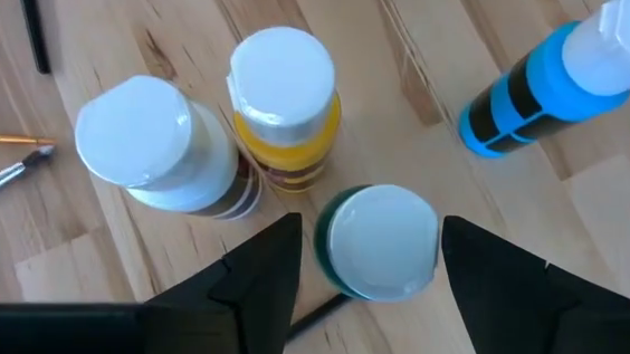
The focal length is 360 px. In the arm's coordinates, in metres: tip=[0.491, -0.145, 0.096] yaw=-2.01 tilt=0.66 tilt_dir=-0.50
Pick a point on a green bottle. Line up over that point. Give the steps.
Green bottle: pixel (381, 242)
Where the gripper would land: (376, 238)
Offset right in the picture ≈ -0.001 m
Offset up in the picture ≈ -0.004 m
Picture right, in the arm's axes = (cos(yaw), sin(yaw)) = (cos(-2.01), sin(-2.01)) = (-0.425, -0.905)
Picture up, in the arm's axes = (-sin(yaw), cos(yaw)) = (0.905, -0.425)
Move = offset right * picture right + offset up * picture up = -0.001 * (-0.425, -0.905) + (-0.004) * (0.905, -0.425) = (-0.003, 0.003) m
New position = tip + move = (0.491, -0.145) + (-0.003, 0.003) = (0.488, -0.142) m
Distance to move = sqrt((-0.003)^2 + 0.003^2) = 0.004 m
Lined up before moving (within 0.02 m)? 0.004 < 0.02, so yes
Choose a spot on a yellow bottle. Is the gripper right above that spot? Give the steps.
Yellow bottle: pixel (285, 104)
Where the gripper would land: (376, 238)
Offset right in the picture ≈ -0.025 m
Offset up in the picture ≈ 0.028 m
Picture right, in the arm's axes = (cos(yaw), sin(yaw)) = (cos(-2.01), sin(-2.01)) = (-0.425, -0.905)
Picture up, in the arm's axes = (-sin(yaw), cos(yaw)) = (0.905, -0.425)
Move = offset right * picture right + offset up * picture up = -0.025 * (-0.425, -0.905) + 0.028 * (0.905, -0.425) = (0.036, 0.011) m
New position = tip + move = (0.491, -0.145) + (0.036, 0.011) = (0.527, -0.134) m
Distance to move = sqrt(0.036^2 + 0.011^2) = 0.038 m
Lined up (within 0.02 m)? 0.038 >= 0.02, so no
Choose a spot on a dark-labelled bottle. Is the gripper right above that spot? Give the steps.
Dark-labelled bottle: pixel (151, 144)
Where the gripper would land: (376, 238)
Offset right in the picture ≈ -0.056 m
Offset up in the picture ≈ 0.017 m
Picture right, in the arm's axes = (cos(yaw), sin(yaw)) = (cos(-2.01), sin(-2.01)) = (-0.425, -0.905)
Picture up, in the arm's axes = (-sin(yaw), cos(yaw)) = (0.905, -0.425)
Move = offset right * picture right + offset up * picture up = -0.056 * (-0.425, -0.905) + 0.017 * (0.905, -0.425) = (0.039, 0.043) m
New position = tip + move = (0.491, -0.145) + (0.039, 0.043) = (0.530, -0.102) m
Distance to move = sqrt(0.039^2 + 0.043^2) = 0.058 m
Lined up (within 0.02 m)? 0.058 >= 0.02, so no
